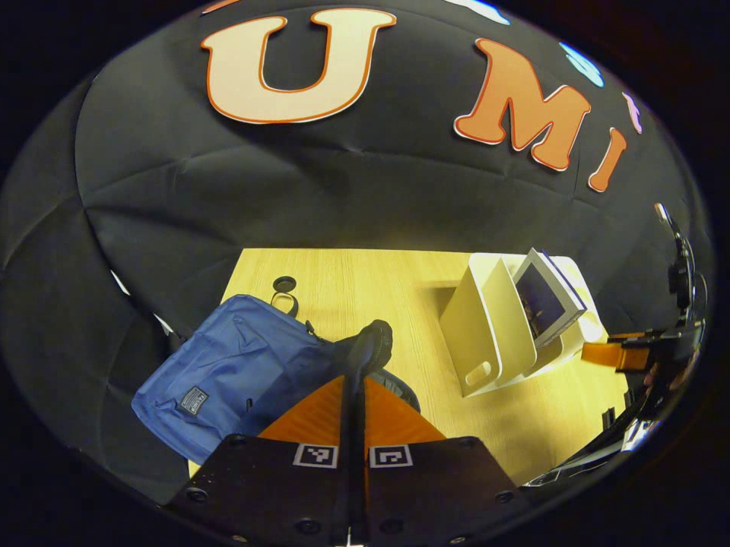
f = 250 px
<question>Please report the distance between the lens and the spot at (201,409). Use cm. Use a full sentence.</question>
<answer>The distance from the camera to the spot at (201,409) is 22.4 cm.</answer>
<question>Note to self: check how much farther the spot at (312,298) is from the camera than the spot at (476,328). Use cm. Use a full sentence.</question>
<answer>The range offset of the spot at (312,298) beyond the spot at (476,328) is 14.8 cm.</answer>
<question>am i right that the spot at (276,370) is further from camera than the spot at (238,256)</question>
<answer>Nope.</answer>
<question>From where the camera is, is the spot at (282,297) the more distant one compared to the spot at (323,370)?</question>
<answer>Yep.</answer>
<question>Give the 3D distance separating the spot at (323,370) and the spot at (238,256). Use cm. Use a full sentence.</question>
<answer>The distance of the spot at (323,370) from the spot at (238,256) is about 47.1 cm.</answer>
<question>What distance separates the spot at (282,297) from the spot at (312,298), in cm? Use a full sentence.</question>
<answer>Between the spot at (282,297) and the spot at (312,298), the distance is 7.1 cm.</answer>
